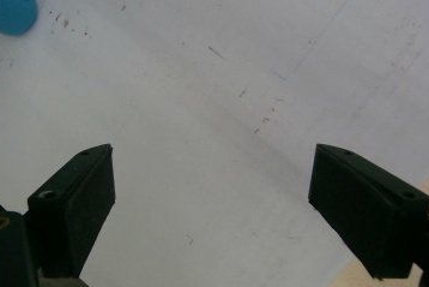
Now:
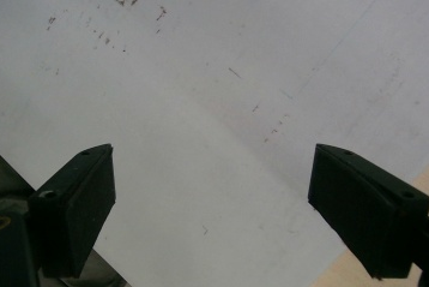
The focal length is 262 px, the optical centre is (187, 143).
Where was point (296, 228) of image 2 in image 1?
[296, 233]
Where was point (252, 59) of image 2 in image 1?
[235, 34]
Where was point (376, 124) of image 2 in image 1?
[388, 105]
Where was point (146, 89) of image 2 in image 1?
[114, 77]
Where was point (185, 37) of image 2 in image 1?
[155, 13]
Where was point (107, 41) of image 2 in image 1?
[65, 23]
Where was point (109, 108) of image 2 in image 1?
[73, 102]
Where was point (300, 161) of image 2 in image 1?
[297, 154]
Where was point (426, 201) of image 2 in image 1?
on the gripper
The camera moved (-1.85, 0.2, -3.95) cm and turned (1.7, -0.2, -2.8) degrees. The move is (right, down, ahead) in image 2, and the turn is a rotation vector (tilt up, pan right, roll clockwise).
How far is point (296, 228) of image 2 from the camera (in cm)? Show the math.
Same point in image 1: (296, 233)
Lens distortion: small
Without the rotation = (296, 233) rotated by (-1.7, 0.2, 2.8) degrees = (294, 247)
Shift in y = 247 - 228 = 19 px
Pixels from centre = 247 - 143 = 104 px
Depth = (focal length · move down - pixels from centre · move ahead) / shift = (262 · 0.2 - 104 · (-3.95)) / 19 = (52.4 - (-410.8)) / 19 = 463.2 / 19 = 24.4 cm
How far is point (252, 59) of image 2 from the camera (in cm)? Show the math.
Same point in image 1: (235, 34)
Lens distortion: small
Without the rotation = (235, 34) rotated by (-1.7, 0.2, 2.8) degrees = (240, 45)
Shift in y = 45 - 59 = -14 px
Pixels from centre = 45 - 143 = -98 px
Depth = (focal length · move down - pixels from centre · move ahead) / shift = (262 · 0.2 - (-98) · (-3.95)) / (-14) = (52.4 - 387.1) / (-14) = -334.7 / (-14) = 23.9 cm
